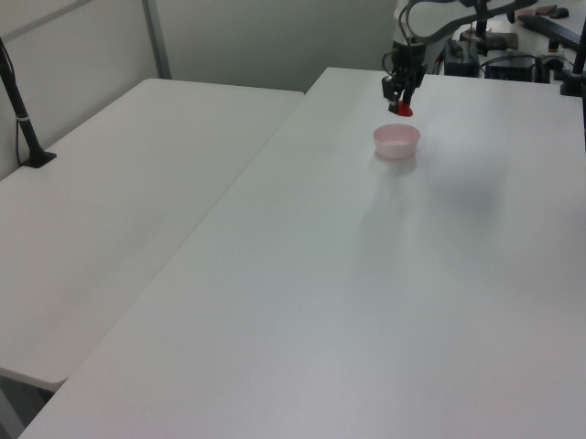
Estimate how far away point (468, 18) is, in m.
1.031
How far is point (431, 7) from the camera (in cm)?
105.4
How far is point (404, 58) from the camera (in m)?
1.255
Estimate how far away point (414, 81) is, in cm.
132.9
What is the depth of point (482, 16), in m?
1.016
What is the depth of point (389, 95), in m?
1.318
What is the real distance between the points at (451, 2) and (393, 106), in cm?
34.2
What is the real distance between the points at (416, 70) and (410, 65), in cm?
4.8
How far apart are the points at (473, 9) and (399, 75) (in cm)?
28.5
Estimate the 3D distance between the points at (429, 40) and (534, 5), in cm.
19.8
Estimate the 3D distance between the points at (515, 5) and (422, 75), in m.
0.378
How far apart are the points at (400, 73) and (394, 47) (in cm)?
6.1
